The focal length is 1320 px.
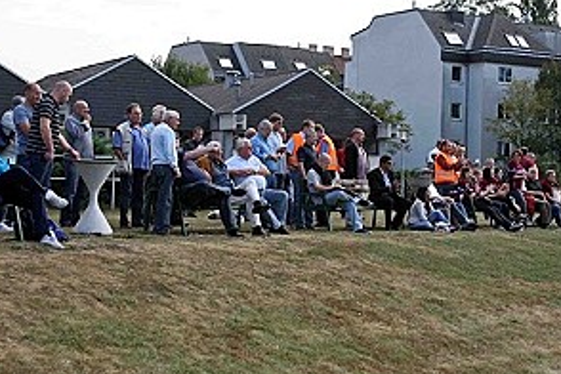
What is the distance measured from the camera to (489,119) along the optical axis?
7847 centimetres

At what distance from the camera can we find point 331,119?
69323mm

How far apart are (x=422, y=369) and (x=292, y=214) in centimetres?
715

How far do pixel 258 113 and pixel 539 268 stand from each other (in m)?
45.3

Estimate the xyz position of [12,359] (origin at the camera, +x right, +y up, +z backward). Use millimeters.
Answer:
(-2232, -1438, -11228)

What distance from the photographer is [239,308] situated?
15070mm

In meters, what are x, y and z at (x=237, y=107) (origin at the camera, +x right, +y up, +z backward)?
(-2.20, 4.08, -68.04)

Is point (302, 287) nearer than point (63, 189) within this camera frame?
Yes

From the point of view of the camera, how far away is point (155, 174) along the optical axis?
18446 millimetres

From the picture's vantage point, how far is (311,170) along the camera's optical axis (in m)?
22.1

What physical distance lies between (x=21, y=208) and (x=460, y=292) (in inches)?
271

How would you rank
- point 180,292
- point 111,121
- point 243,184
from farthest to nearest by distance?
point 111,121 > point 243,184 > point 180,292

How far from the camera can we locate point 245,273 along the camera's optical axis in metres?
16.5

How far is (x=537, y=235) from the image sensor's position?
89.7 feet

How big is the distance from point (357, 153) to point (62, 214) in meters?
6.74

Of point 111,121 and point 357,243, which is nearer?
point 357,243

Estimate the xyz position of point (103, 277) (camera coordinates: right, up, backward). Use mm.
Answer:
(-1891, -971, -14362)

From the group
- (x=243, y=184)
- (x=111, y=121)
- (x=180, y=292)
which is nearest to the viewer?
(x=180, y=292)

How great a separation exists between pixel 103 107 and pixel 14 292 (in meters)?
51.2

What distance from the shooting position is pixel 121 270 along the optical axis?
48.8ft

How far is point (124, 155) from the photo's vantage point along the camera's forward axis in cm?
2024

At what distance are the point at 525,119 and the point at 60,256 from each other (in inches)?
2425
